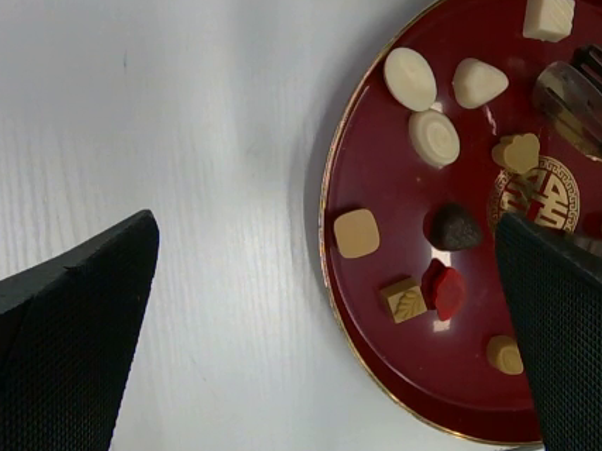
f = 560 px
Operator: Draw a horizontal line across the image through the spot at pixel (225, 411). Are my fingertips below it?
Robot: No
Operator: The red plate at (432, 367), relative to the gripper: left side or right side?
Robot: Right
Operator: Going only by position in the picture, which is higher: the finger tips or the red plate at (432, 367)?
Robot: The finger tips
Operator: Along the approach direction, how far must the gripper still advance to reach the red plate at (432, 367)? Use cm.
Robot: 4.2cm
